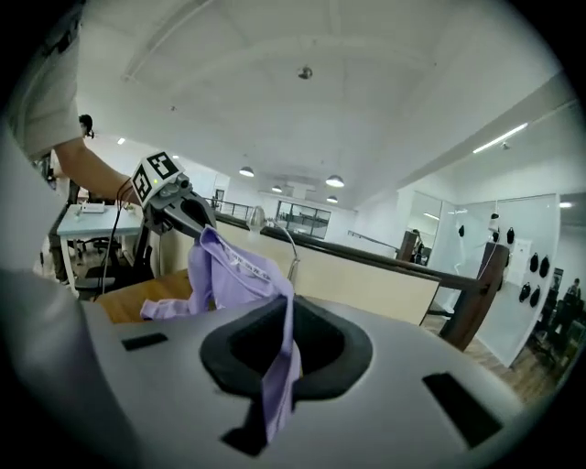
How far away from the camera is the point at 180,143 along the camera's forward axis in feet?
9.894

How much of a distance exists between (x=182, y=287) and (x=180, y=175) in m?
0.483

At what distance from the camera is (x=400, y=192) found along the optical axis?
2.564 meters

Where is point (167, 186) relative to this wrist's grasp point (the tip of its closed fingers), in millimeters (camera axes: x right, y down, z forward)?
(-224, -130, 89)

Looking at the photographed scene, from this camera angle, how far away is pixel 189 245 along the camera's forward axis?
76.1 centimetres

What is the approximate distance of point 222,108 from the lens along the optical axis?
2.526 metres

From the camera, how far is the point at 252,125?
3172 mm

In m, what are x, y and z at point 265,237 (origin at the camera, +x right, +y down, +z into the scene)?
(-0.124, 0.043, 0.629)

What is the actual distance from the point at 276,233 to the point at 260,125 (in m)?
3.829

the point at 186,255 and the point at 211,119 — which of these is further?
the point at 211,119

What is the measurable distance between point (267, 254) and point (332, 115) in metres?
3.349

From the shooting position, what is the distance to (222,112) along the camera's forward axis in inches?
104.14

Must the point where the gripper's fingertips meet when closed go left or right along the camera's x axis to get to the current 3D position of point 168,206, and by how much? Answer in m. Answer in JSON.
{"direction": "left", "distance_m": 0.213}

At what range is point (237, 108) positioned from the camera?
257.5 centimetres

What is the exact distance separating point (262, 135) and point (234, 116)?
3.063 feet

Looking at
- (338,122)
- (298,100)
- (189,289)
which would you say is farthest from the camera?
(338,122)

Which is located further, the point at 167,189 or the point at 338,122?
the point at 338,122

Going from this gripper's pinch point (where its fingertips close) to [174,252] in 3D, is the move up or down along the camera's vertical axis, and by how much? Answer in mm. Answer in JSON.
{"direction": "down", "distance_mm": 121}

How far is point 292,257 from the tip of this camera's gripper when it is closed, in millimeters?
498

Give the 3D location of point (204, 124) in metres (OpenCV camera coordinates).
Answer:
(-2.373, -2.814, 2.815)

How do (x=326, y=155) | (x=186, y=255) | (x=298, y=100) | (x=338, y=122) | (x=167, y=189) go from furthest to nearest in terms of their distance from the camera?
(x=326, y=155), (x=338, y=122), (x=298, y=100), (x=186, y=255), (x=167, y=189)

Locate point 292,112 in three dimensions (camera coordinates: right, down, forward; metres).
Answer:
(-0.003, -2.656, 2.608)

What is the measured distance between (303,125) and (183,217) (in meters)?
3.758

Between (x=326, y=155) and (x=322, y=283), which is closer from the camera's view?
(x=322, y=283)

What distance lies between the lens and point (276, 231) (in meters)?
0.655

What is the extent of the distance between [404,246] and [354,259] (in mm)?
1867

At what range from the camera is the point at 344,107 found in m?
2.181
